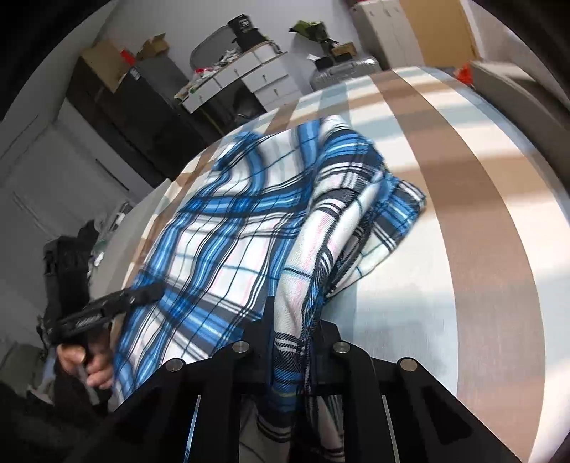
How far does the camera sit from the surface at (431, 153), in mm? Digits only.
155
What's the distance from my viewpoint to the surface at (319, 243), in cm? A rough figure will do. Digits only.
10
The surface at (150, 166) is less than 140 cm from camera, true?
No.
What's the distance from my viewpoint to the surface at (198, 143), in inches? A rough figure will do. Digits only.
68
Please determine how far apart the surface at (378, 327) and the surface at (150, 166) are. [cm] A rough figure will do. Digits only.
272
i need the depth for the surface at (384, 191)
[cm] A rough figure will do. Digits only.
14
